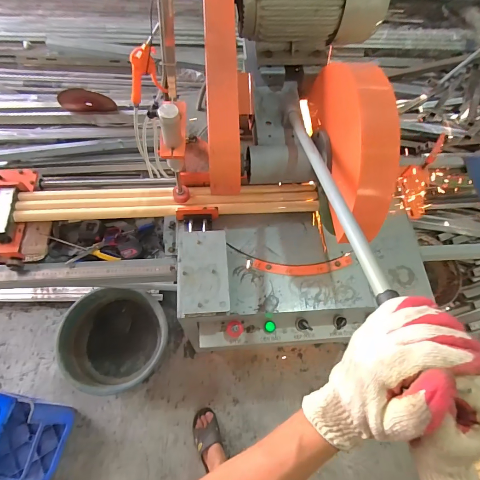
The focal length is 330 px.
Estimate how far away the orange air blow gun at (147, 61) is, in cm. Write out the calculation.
Endpoints: (157, 23), (165, 93)
Physical span ≈ 15.8 cm
Span in the image = sqrt((165 - 157)^2 + (93 - 23)^2) = 70 px
Depth = focal length * physical span / span in the image = 330 * 15.8 / 70 = 74.5 cm
